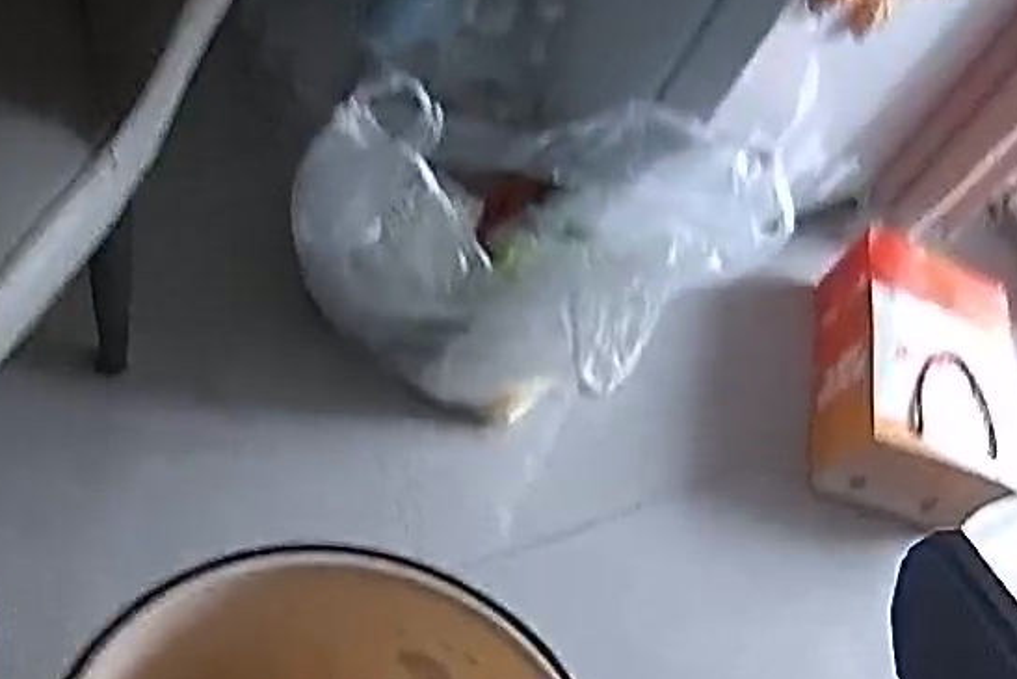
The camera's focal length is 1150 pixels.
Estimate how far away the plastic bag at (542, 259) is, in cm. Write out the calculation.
Real span: about 33.1 cm
Edge pixels: (292, 231), (719, 280)
Span in the image = sqrt((719 - 292)^2 + (280 - 231)^2) = 430 px
Depth = focal length * real span / span in the image = 1150 * 33.1 / 430 = 88.5 cm
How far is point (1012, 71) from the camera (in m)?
1.111
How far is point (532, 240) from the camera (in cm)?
95.9
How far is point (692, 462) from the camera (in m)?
1.060
